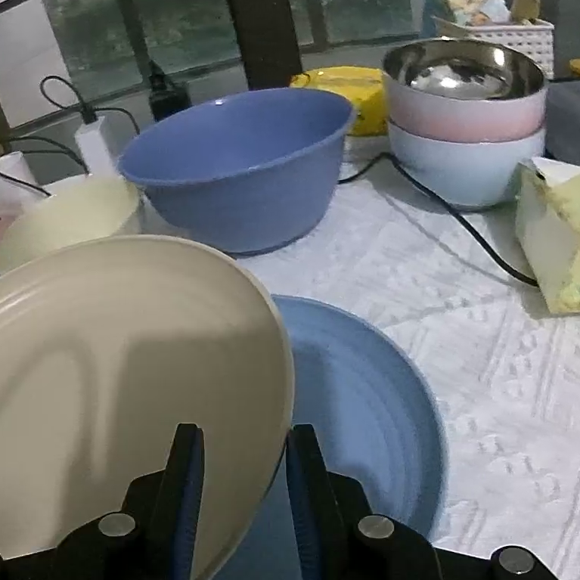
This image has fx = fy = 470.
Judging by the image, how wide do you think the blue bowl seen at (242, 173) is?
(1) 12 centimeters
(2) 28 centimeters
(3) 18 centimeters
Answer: 1
